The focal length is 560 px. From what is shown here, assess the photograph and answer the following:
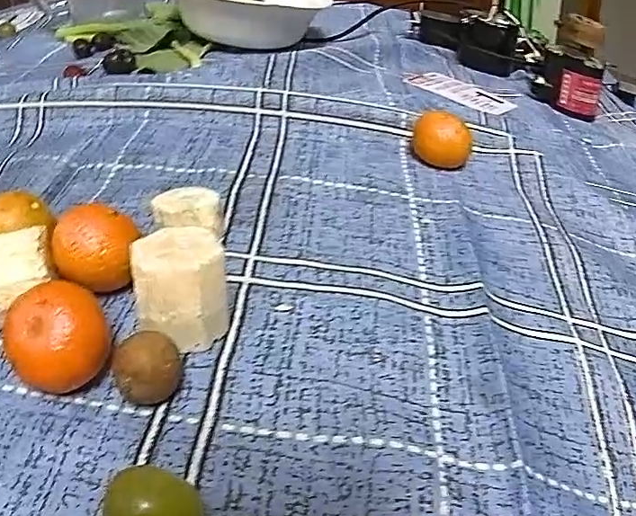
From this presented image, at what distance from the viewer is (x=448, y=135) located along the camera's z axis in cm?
30.6

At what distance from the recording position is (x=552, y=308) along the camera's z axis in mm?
227

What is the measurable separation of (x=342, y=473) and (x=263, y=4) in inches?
15.17

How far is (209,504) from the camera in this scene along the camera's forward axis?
136 mm

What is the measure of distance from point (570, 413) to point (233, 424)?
121 millimetres

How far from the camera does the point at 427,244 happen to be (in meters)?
0.252

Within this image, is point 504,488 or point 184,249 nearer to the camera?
point 504,488

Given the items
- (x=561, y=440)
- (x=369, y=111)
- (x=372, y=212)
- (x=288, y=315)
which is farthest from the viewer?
(x=369, y=111)

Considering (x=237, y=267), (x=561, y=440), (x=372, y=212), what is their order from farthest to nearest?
(x=372, y=212) > (x=237, y=267) > (x=561, y=440)

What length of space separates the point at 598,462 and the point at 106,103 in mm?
342

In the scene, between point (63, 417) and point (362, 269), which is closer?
point (63, 417)

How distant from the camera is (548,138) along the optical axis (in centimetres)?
38.5

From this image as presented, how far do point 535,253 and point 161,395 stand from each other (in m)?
0.192

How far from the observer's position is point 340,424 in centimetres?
16.3

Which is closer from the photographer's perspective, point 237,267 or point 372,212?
point 237,267

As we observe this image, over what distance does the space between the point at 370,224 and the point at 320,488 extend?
141 mm

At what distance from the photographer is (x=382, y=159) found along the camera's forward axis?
1.045 feet

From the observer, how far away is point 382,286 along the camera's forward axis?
222 millimetres

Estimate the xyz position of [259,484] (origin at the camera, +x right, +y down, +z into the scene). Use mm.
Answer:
(-15, 63, 144)

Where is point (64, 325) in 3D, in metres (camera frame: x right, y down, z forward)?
(-0.075, 0.019, 0.151)

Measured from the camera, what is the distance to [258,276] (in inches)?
8.70

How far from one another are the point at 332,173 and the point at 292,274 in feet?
0.296

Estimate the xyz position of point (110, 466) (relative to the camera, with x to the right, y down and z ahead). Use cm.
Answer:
(-5.9, 6.0, 14.3)
